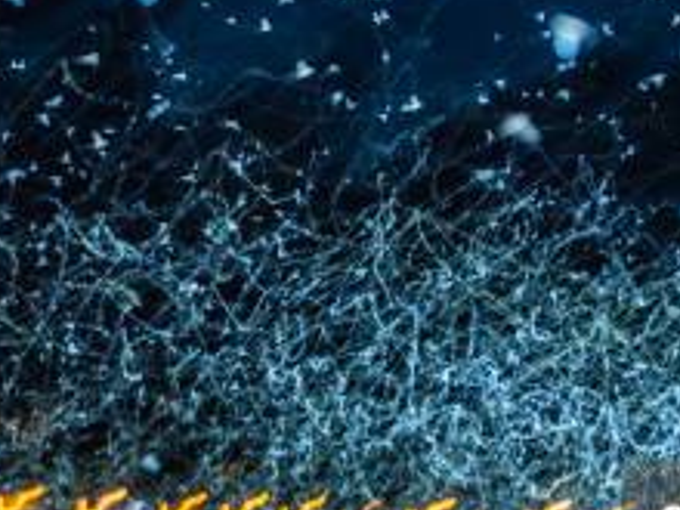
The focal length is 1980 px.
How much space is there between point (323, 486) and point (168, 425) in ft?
23.2

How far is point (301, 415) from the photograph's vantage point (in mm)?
49255

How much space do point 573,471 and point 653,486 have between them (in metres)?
5.05

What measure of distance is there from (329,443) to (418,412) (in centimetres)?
1415

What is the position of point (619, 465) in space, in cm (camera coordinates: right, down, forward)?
(694, 522, 4866)

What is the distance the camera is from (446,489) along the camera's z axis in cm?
6097

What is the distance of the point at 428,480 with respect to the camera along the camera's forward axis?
59301 mm

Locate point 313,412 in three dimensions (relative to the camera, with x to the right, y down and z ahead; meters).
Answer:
(-0.65, 3.91, 48.96)

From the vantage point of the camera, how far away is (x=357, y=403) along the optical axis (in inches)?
1819

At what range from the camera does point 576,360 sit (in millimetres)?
33903

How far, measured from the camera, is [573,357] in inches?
1323

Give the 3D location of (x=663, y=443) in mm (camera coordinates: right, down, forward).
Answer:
(6539, 3817, 39661)

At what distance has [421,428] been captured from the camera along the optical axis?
49.5 metres

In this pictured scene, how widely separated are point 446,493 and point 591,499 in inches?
493

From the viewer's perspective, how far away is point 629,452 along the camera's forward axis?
141 ft

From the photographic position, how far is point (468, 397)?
38866 millimetres
